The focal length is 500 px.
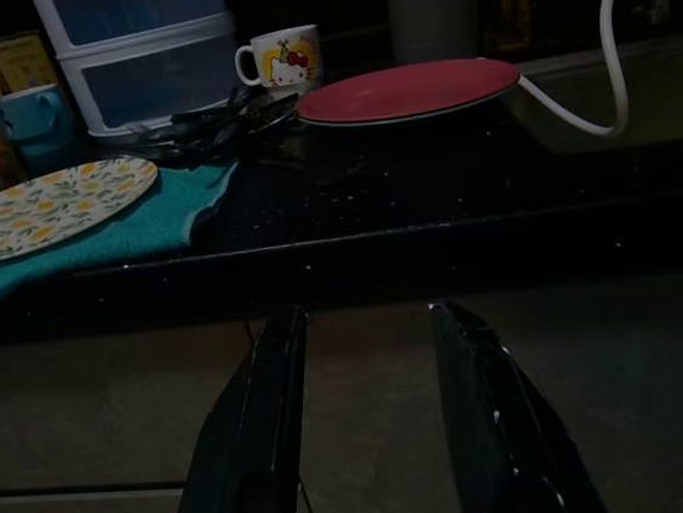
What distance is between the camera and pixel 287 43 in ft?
1.94

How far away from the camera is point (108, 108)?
615 mm

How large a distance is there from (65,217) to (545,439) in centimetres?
40.3

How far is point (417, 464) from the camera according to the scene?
1.337 feet

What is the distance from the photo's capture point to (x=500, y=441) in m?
0.07

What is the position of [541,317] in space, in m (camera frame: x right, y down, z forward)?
(0.127, 0.039, 0.321)

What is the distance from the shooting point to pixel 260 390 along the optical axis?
2.99 inches

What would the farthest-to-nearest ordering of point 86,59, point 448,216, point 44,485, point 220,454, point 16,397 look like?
point 86,59, point 44,485, point 16,397, point 448,216, point 220,454

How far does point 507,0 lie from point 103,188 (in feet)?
1.81

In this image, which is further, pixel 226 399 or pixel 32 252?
pixel 32 252

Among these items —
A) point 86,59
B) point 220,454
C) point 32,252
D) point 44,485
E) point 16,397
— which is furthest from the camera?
point 86,59

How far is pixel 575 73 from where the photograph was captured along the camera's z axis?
654 mm

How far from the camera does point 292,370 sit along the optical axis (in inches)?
3.24

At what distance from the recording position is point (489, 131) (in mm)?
398

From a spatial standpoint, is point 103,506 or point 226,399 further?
point 103,506

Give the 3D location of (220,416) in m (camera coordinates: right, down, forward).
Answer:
(-0.018, 0.023, 0.072)

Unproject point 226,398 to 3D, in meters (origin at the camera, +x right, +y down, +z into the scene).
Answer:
(-0.018, 0.021, 0.076)

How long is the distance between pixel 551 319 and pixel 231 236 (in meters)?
0.21

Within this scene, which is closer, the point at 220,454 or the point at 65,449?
the point at 220,454

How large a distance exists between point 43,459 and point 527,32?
29.11 inches

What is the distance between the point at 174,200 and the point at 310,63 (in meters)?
0.32

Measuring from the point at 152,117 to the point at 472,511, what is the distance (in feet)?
2.12

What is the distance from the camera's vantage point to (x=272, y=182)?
0.38 metres
